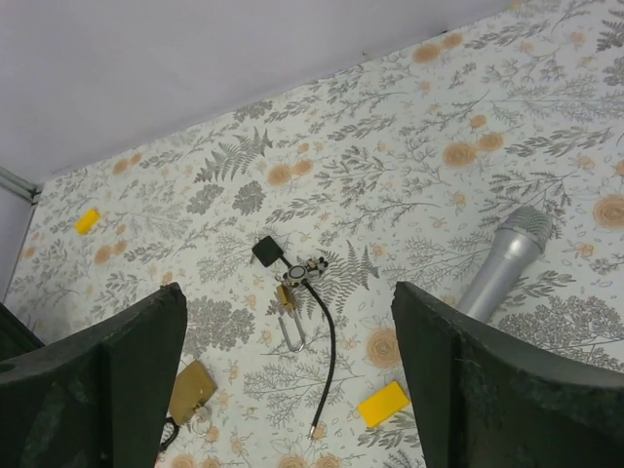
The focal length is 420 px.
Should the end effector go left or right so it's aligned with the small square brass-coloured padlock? Left!
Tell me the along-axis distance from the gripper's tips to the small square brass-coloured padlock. Roughly 5in ahead of the tips.
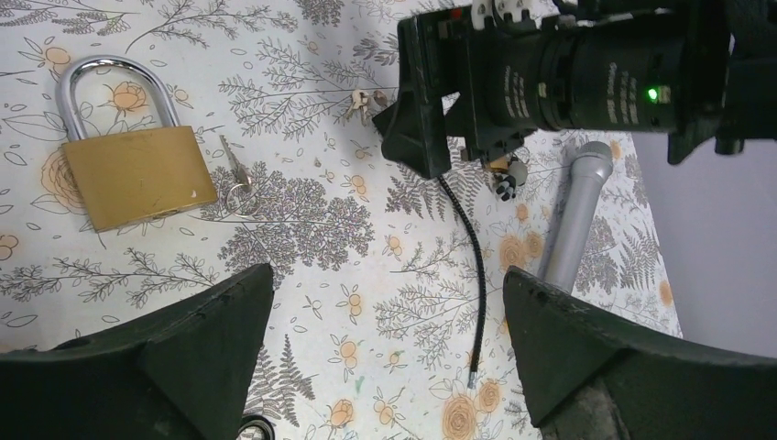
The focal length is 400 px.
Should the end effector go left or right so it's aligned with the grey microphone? Right!
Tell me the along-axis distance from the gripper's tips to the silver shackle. Roughly 6in ahead of the tips.
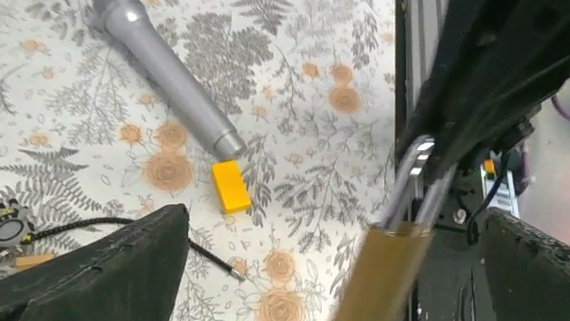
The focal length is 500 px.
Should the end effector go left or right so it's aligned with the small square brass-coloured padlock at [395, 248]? Right!
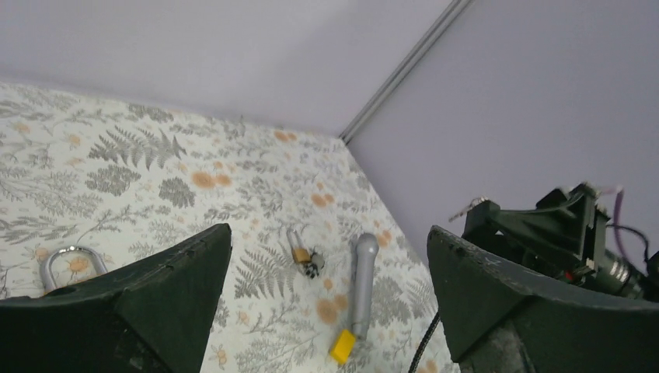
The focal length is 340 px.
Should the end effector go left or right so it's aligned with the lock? Left!
